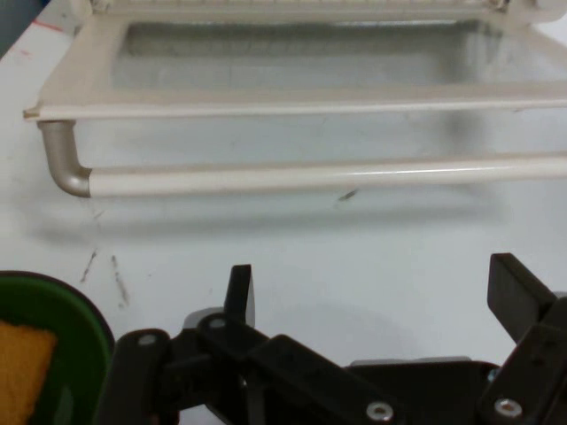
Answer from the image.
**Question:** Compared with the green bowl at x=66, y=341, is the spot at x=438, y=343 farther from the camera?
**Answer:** Yes

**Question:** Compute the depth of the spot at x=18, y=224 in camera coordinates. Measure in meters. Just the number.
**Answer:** 0.44

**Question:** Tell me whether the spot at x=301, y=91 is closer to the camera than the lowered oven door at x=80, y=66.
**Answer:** Yes

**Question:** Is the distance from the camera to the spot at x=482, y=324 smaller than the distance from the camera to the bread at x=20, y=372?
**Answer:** No

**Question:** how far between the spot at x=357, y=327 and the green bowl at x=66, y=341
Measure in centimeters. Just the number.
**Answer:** 21

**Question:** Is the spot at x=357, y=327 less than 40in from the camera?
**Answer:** Yes

